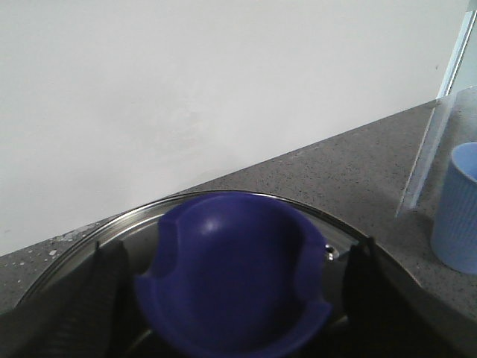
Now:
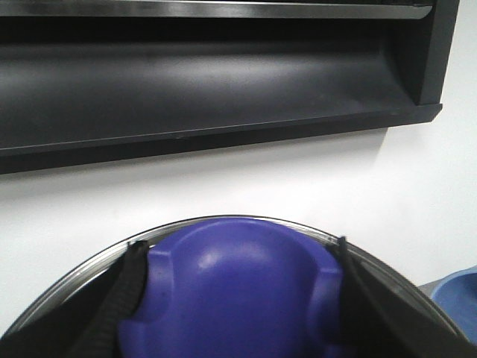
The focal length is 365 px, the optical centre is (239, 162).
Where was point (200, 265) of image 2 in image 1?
moved
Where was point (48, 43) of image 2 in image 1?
out of view
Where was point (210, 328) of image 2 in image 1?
moved
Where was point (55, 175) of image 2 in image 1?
out of view
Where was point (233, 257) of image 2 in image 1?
moved
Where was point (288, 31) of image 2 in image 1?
out of view
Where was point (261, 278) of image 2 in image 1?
moved
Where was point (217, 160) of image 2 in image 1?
out of view
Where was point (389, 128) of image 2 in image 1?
out of view
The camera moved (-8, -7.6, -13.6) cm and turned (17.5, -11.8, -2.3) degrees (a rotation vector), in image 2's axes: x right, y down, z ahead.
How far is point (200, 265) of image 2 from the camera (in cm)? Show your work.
In image 1: it moved, so can't triangulate
Estimated depth ≈ 9.7 cm
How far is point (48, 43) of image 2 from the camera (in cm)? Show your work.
In image 1: out of view, so can't triangulate
Estimated depth ≈ 31.8 cm
